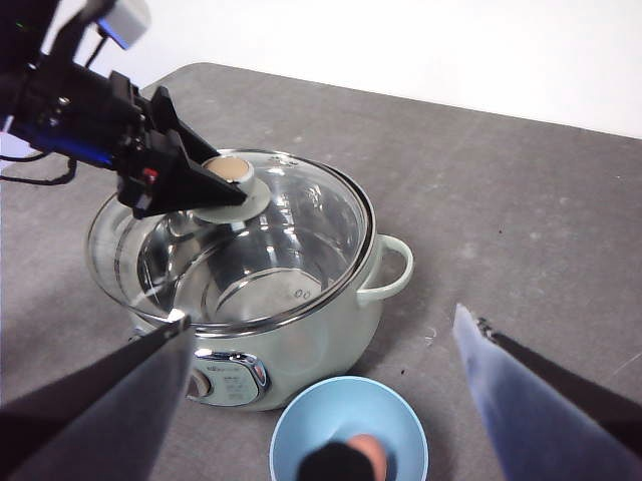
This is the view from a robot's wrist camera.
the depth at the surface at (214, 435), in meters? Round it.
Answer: 0.42 meters
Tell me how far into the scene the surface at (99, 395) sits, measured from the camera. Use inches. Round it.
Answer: 3 inches
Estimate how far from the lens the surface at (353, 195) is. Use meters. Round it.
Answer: 0.42 meters
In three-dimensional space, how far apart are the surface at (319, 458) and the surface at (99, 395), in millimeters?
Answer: 335 millimeters
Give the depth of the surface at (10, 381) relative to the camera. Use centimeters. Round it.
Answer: 48 centimeters
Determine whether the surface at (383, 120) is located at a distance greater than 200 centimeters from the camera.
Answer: no
